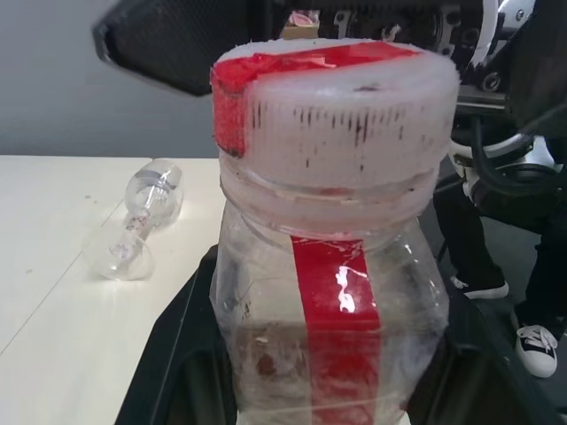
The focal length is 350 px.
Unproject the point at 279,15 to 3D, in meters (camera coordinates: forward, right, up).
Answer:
(0.098, -0.001, 0.056)

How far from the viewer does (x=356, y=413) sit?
0.066 metres

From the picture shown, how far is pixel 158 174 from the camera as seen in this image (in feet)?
1.344

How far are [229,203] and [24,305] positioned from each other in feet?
1.180

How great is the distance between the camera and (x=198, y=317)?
6.4cm

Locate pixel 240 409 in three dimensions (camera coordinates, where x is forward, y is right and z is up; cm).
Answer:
(6.7, -0.8, -3.8)

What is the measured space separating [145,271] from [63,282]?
80 mm

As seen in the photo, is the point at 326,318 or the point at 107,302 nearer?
the point at 326,318

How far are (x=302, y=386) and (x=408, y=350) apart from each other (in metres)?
0.020

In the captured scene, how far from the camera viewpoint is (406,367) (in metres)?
0.062

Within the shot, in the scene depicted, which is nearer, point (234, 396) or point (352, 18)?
point (234, 396)

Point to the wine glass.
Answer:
(136, 229)

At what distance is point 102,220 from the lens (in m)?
0.436

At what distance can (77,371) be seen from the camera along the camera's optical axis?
0.903 ft

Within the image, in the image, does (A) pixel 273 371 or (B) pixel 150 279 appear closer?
(A) pixel 273 371

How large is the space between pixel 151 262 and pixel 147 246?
0.097ft

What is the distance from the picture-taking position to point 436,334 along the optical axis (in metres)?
0.060

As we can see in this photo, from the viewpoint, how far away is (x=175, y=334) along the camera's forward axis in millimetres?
61
